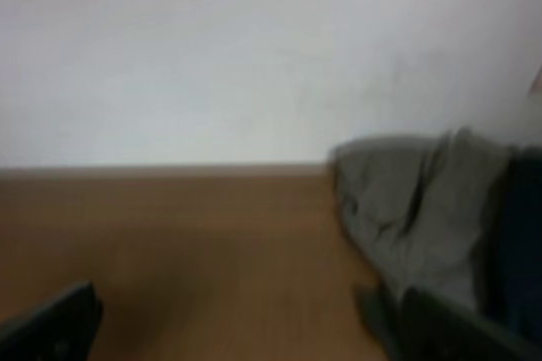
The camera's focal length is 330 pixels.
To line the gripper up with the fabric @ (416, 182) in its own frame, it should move 238 millimetres to the right and 126 millimetres down.
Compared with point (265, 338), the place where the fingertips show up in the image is higher.
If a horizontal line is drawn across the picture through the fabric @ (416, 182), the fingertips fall below it.
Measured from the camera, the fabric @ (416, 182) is 467 millimetres away.
